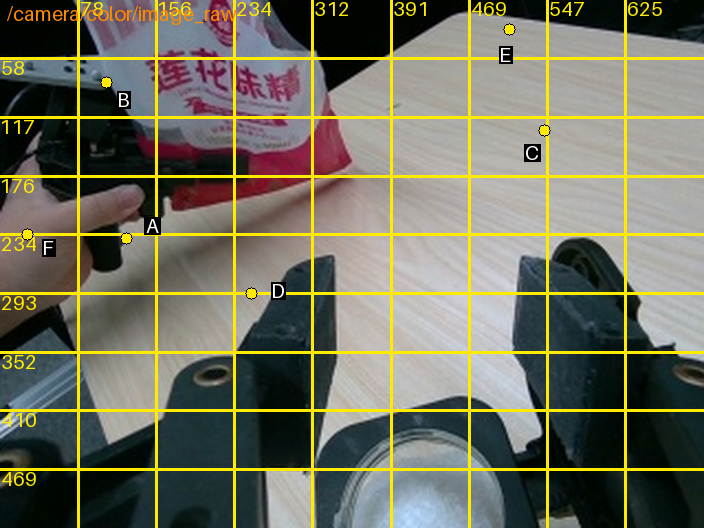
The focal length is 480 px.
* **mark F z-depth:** 328 mm.
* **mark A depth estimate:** 498 mm.
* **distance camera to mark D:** 383 mm.
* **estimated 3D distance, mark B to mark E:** 455 mm.
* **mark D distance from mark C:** 285 mm.
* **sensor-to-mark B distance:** 307 mm.
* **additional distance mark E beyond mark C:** 150 mm.
